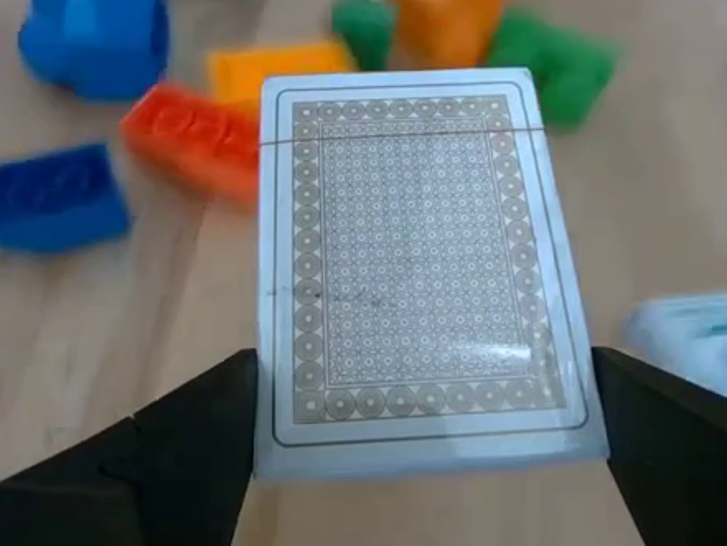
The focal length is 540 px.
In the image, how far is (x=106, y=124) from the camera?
0.245 metres

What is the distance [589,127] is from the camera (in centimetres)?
27.8

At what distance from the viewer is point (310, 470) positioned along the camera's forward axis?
3.61 inches

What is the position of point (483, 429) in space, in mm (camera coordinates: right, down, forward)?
(22, 28, 94)

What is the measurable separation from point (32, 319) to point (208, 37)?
0.174 metres

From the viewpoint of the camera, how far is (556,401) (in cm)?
9.6

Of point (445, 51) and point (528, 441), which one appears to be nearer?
point (528, 441)

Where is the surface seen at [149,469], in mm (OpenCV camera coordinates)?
(-25, 23, 62)

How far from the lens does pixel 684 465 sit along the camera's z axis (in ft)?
0.241

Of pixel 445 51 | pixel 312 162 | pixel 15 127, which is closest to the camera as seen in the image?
pixel 312 162

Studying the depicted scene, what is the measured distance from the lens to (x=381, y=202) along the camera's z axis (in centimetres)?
11.3

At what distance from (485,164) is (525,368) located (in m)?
0.046

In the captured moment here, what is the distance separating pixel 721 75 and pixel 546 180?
11.22 inches

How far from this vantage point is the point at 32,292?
198mm

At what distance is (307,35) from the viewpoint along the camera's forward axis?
0.962ft

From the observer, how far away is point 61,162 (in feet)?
0.668

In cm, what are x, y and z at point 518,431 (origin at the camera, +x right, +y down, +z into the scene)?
(2.8, 2.8, 9.4)

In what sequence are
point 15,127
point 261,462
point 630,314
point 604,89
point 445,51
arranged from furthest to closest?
point 604,89
point 445,51
point 15,127
point 630,314
point 261,462

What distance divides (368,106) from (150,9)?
174 mm

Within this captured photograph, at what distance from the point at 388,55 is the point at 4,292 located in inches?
8.07

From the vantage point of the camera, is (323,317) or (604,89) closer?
(323,317)

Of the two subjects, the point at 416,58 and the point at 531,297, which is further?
the point at 416,58
